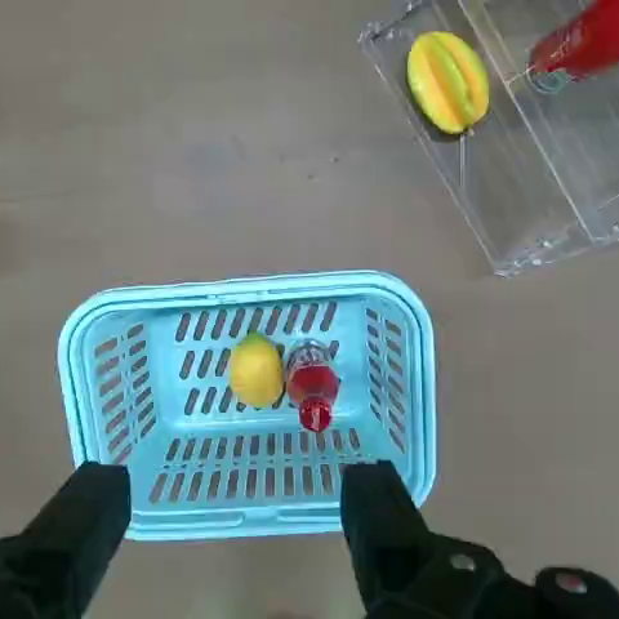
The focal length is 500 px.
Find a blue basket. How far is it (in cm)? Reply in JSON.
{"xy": [409, 387], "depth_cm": 44.3}
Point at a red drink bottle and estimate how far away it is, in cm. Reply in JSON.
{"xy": [310, 386], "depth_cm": 46.0}
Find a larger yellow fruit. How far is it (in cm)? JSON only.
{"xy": [448, 80], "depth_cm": 49.0}
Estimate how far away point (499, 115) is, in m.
0.55
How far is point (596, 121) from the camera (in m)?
0.55
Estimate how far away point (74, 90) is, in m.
0.56
